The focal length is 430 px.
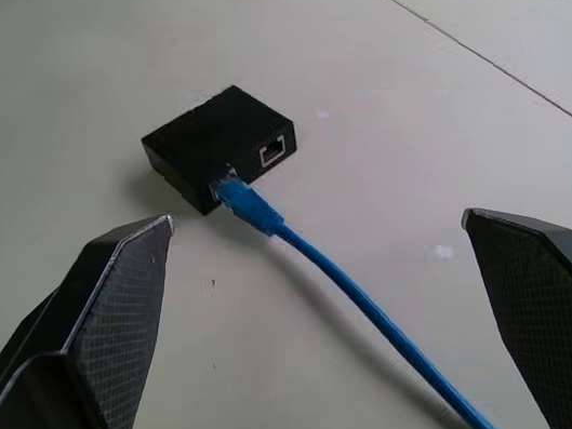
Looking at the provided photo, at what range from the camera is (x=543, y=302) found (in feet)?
0.242

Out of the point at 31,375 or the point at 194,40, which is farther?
the point at 194,40

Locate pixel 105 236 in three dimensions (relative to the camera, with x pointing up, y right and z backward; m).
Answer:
(-0.004, -0.035, -0.082)

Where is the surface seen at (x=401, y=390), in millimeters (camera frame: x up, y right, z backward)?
(-51, 33, -123)

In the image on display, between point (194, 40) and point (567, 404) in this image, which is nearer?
point (567, 404)

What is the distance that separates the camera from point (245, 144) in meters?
0.179

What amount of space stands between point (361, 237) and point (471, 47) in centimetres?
14.3

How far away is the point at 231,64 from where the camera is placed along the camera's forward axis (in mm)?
250

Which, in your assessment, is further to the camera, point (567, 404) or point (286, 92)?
point (286, 92)

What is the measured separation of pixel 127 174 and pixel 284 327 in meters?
0.111

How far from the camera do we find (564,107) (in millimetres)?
191

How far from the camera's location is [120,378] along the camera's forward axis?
6.9cm

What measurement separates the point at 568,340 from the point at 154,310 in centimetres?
7.3

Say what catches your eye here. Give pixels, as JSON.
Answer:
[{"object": "blue Ethernet cable", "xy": [371, 313]}]

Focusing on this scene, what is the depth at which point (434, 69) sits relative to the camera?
223mm

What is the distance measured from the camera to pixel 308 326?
14.0cm

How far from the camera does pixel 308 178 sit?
184 millimetres

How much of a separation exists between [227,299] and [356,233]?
0.174ft
